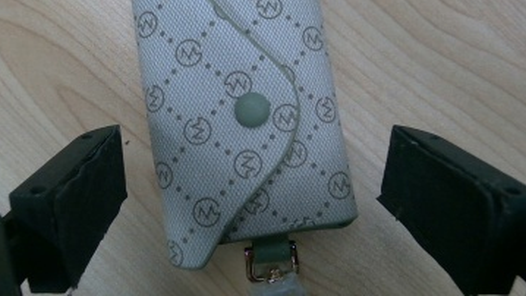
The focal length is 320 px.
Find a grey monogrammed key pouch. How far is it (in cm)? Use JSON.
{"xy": [254, 176], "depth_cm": 9.3}
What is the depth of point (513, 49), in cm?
12.5
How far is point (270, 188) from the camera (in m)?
0.098
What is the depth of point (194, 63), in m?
0.098
